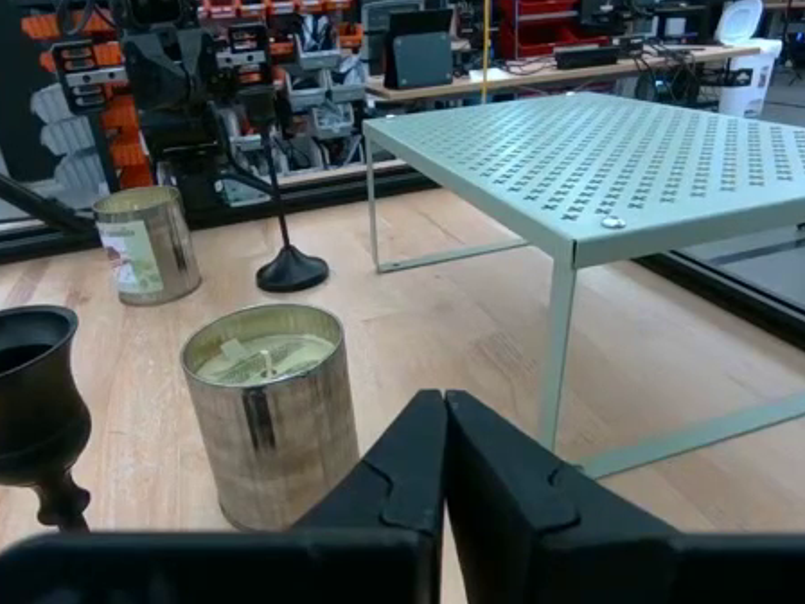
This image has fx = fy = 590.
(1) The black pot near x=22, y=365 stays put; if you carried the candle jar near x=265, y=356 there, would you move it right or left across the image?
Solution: left
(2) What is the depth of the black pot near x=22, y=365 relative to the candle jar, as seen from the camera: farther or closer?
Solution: closer
